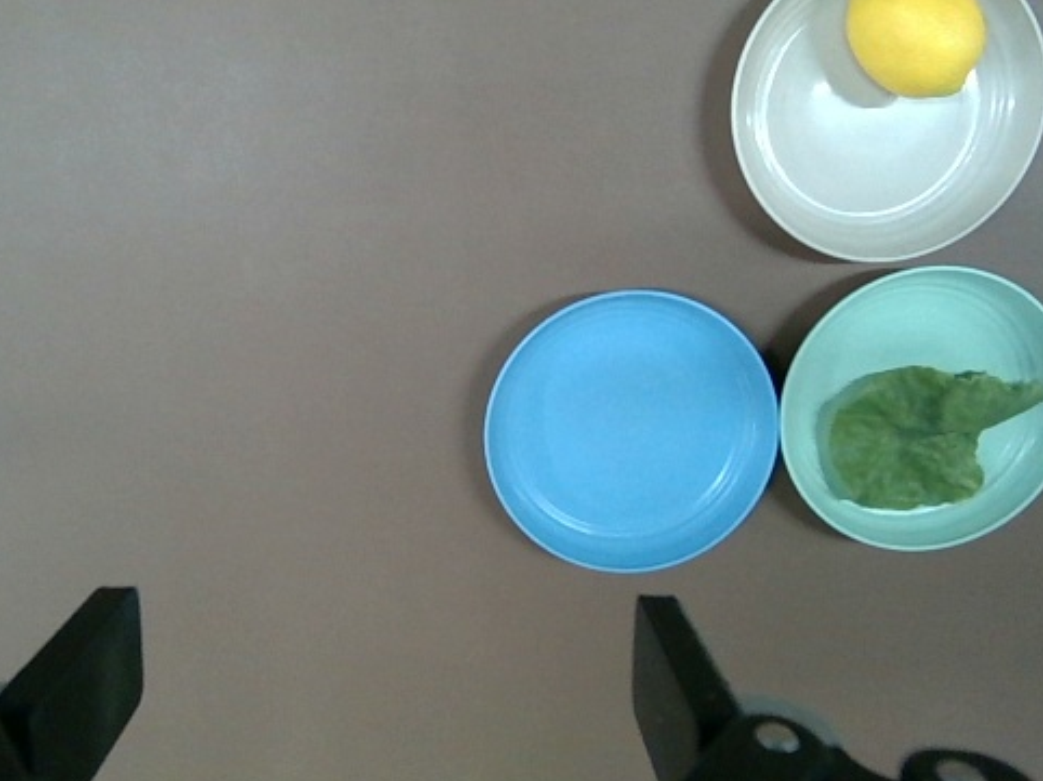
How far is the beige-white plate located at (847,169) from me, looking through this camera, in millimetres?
approx. 545 mm
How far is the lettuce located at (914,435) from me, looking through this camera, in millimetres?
approx. 572 mm
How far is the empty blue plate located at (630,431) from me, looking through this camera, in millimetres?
approx. 579 mm
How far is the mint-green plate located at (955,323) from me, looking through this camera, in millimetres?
approx. 560 mm
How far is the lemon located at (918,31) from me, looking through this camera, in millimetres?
approx. 474 mm
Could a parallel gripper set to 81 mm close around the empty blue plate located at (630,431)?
no
